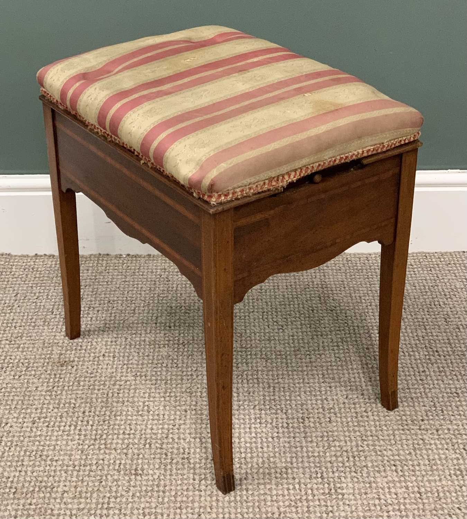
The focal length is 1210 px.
does the wooden leg at x=219, y=341 exceed 400 cm in distance from the camera
[A] No
[B] Yes
=> A
The wooden side panel at x=131, y=197 is how far from the upholstered seat cushion at x=227, y=109?
[A] 36 cm
[B] 21 cm
[C] 105 cm
[D] 61 cm
=> B
How far into the scene is the mahogany stool frame, counting from the camera?
[A] 100 cm
[B] 164 cm
=> B
checking depth order, the spot at x=424, y=52 or the spot at x=177, y=232 nearer the camera?
[A] the spot at x=177, y=232
[B] the spot at x=424, y=52
=> A
what is distance of the upholstered seat cushion to the camera
[A] 168 cm
[B] 90 cm
=> A
what is distance of the wooden side panel at x=131, y=197 to the camera
[A] 85 cm
[B] 178 cm
[C] 20 cm
[D] 41 cm
=> B
I need the actual distance from the spot at x=177, y=232 to the mahogany stool frame at x=236, y=242, not the on-screen one.
[A] 16 cm
[B] 10 cm
[C] 24 cm
=> B
